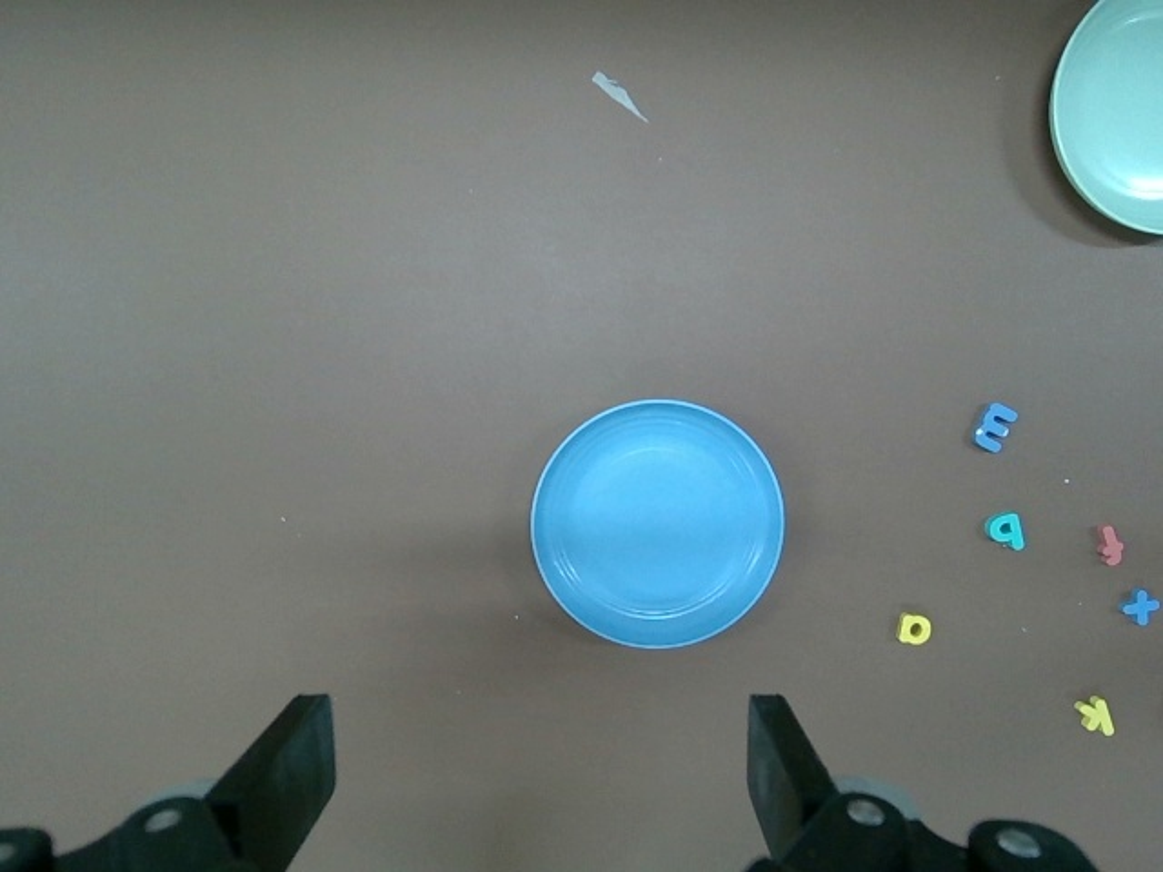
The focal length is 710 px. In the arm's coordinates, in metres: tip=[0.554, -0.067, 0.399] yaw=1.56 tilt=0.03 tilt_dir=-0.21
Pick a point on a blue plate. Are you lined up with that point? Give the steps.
Blue plate: pixel (656, 522)
Spot straight below the gripper: (577, 463)
Gap right in the image ≈ 0.063 m
Gap up in the image ≈ -0.049 m
Image right, in the arm's axes = (cos(yaw), sin(yaw)) = (cos(1.56), sin(1.56)) = (0.011, 1.000)
Image up, in the arm's axes = (-sin(yaw), cos(yaw)) = (-1.000, 0.011)
Move = gap right × image right + gap up × image up = 0.063 × (0.011, 1.000) + (-0.049) × (-1.000, 0.011) = (0.050, 0.062) m
Goal = tip + move = (0.554, -0.067) + (0.050, 0.062) = (0.604, -0.005) m
Length of the move = √(0.050² + 0.062²) = 0.080 m
Lined up (within 0.02 m)? 0.080 ≥ 0.02, so no
